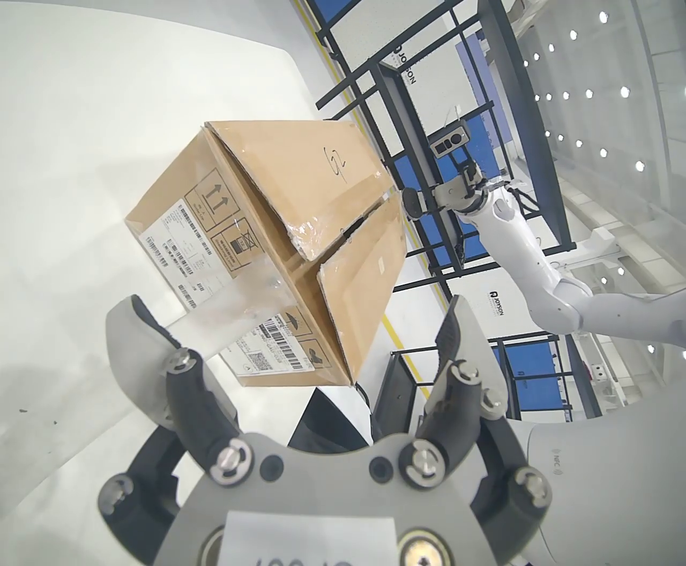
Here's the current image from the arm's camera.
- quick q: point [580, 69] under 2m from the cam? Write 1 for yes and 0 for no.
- 0
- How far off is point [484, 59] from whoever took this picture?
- It's about 2.09m away.
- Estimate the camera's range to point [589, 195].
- I'd say 4.55m.
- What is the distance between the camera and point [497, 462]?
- It's 0.07m away.
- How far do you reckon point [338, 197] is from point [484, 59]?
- Straight line: 2.97m.
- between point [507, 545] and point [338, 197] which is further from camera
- Point [338, 197] is further away.
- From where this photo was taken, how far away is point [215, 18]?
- Around 1.38m.
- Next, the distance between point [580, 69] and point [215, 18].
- roughly 5.73m
